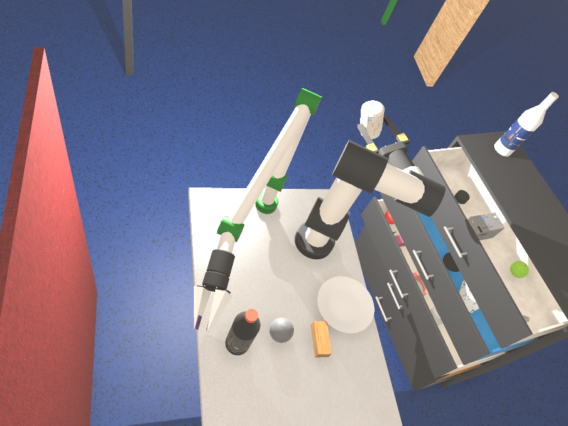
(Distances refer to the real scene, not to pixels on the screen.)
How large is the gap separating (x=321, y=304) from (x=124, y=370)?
40.18 inches

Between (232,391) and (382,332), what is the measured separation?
1272 millimetres

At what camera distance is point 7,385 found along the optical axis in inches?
28.68

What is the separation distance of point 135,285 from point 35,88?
4.381ft

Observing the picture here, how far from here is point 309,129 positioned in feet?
9.618

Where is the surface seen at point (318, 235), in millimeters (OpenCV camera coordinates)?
(102, 66, 1390)

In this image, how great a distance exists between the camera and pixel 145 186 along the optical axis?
2421 mm

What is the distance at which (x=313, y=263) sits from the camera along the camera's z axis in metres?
1.450

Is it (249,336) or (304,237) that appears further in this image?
(304,237)

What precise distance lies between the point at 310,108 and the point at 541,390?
1997 millimetres

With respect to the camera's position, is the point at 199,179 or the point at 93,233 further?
the point at 199,179

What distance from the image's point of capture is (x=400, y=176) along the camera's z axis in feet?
3.880

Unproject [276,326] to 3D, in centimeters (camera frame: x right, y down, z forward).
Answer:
(-2.0, 30.2, 124.8)

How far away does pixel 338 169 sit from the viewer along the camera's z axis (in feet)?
3.629

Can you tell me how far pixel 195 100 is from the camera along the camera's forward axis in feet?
9.288

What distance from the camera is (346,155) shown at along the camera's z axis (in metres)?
1.093

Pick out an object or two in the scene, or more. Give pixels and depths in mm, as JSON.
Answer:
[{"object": "plate", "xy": [346, 304], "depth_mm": 1395}, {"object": "block", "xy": [321, 339], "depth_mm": 1292}, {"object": "ball", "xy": [281, 330], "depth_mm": 1241}, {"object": "bottle", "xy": [243, 332], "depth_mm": 1114}]

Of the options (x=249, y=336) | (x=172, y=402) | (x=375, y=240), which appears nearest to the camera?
(x=249, y=336)
